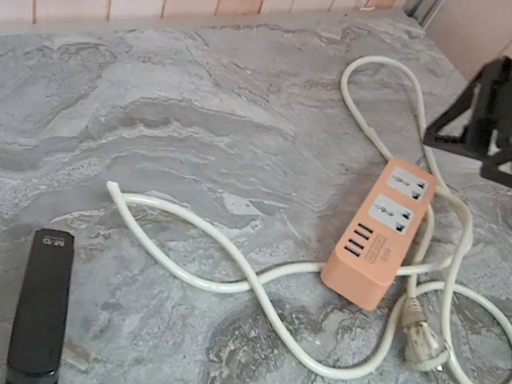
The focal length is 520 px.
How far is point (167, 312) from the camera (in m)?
0.360
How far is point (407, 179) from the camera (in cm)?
46.6
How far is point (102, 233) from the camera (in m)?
0.377
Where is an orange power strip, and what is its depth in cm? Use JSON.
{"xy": [373, 244], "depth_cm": 40.1}
